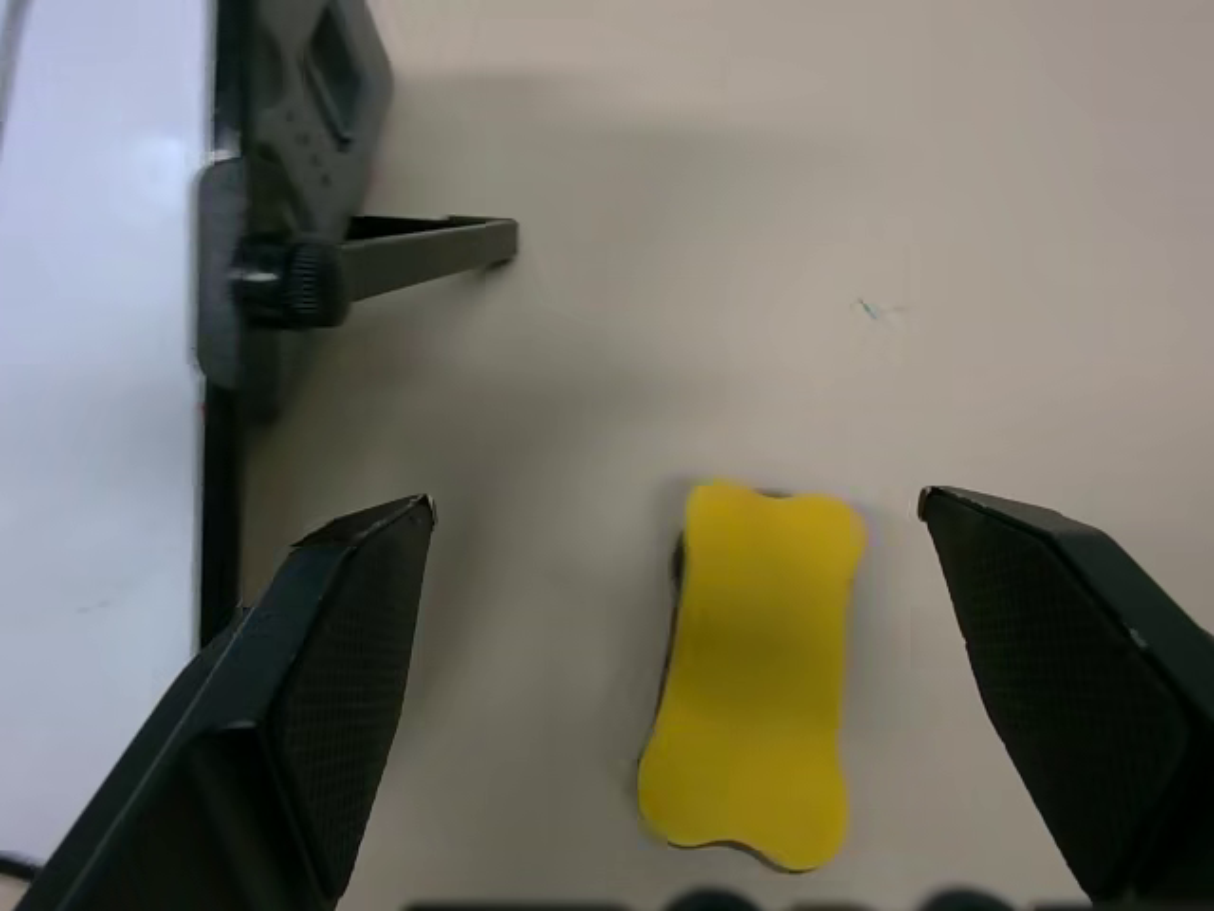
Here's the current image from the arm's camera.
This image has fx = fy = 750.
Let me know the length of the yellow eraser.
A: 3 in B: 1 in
A

